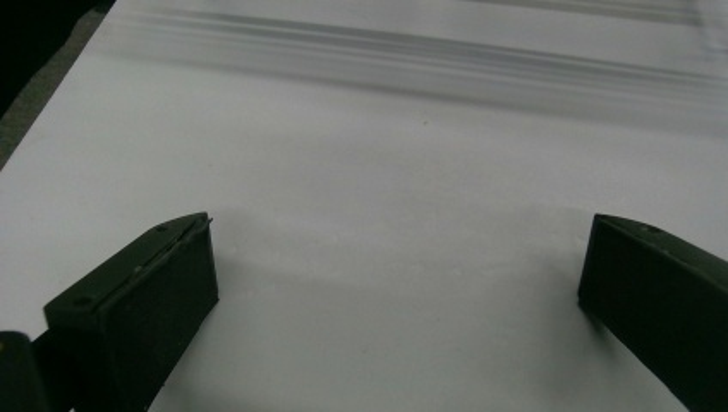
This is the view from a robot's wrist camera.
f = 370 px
Quick one: depth of the spot at pixel (186, 381)? Report lengths in cm.
=> The spot at pixel (186, 381) sits about 8.1 cm away.
Please tell me the depth of the spot at pixel (450, 184) as seen from the camera. Report lengths in cm.
=> It's roughly 11.3 cm from the lens.
Under 20 cm from the camera, the spot at pixel (464, 105)? True or false?
=> true
distance camera the spot at pixel (476, 19)
Report lengths in cm.
=> Depth: 14.3 cm.
Between the spot at pixel (335, 86) and the spot at pixel (390, 299), which is at greater depth?
=> The spot at pixel (335, 86) is deeper.
The spot at pixel (64, 253) is less than 4.7 cm from camera, true? True or false?
=> false
